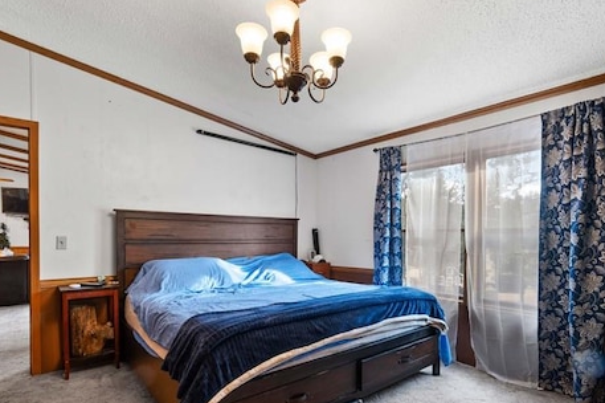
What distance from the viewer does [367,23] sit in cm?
236

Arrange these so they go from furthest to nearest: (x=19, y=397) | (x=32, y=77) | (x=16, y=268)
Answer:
(x=16, y=268), (x=32, y=77), (x=19, y=397)

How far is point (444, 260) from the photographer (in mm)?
3377

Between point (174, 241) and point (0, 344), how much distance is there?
86.6 inches

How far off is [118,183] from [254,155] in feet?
5.12

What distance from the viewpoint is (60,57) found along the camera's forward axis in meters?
3.55

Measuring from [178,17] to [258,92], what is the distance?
3.29 feet

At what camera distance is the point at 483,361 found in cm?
295

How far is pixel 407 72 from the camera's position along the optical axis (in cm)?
285

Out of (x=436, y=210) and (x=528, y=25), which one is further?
(x=436, y=210)

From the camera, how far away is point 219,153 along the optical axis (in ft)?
14.3

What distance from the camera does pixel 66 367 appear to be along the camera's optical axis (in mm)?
3104

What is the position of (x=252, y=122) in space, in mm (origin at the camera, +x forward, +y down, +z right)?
(4364, -911, -564)

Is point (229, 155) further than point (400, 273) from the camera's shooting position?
Yes

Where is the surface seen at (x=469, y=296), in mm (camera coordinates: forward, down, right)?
(3087, 877, 1549)

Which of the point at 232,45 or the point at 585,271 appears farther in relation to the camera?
the point at 232,45

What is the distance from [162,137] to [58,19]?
1293mm

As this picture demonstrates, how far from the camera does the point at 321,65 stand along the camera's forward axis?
7.05 ft

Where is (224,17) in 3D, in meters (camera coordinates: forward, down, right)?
(2.58, -1.23, -0.51)

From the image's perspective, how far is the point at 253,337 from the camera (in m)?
1.89

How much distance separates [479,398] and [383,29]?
8.99ft

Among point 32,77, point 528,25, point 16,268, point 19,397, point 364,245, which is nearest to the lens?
point 528,25

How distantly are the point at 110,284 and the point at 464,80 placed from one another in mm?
3582
